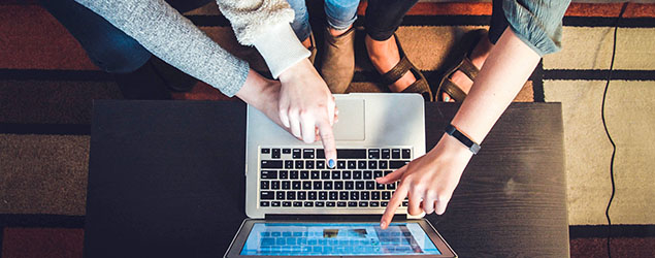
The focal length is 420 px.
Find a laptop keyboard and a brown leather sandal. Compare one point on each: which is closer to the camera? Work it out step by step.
Laptop keyboard: at (326, 182), depth ≈ 74.5 cm
Brown leather sandal: at (461, 67), depth ≈ 118.1 cm
Compare the depths: 74.5 < 118.1
Closer: laptop keyboard
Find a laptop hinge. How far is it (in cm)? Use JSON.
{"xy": [329, 217], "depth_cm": 74.3}
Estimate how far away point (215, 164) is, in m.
0.76
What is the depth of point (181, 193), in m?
0.75
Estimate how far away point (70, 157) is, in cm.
123.9
